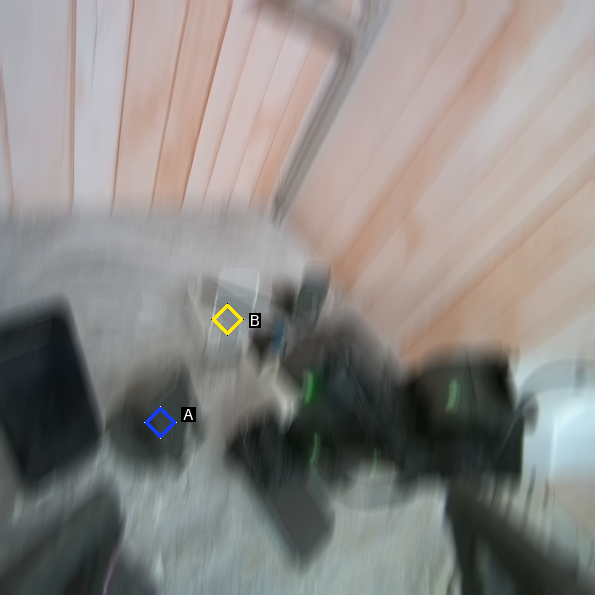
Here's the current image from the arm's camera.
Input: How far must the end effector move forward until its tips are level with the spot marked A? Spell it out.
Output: one hundred eighty-one millimetres
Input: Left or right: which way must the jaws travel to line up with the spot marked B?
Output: left
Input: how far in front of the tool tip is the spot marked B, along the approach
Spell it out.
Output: three hundred fifty millimetres
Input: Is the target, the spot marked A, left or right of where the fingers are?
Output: left
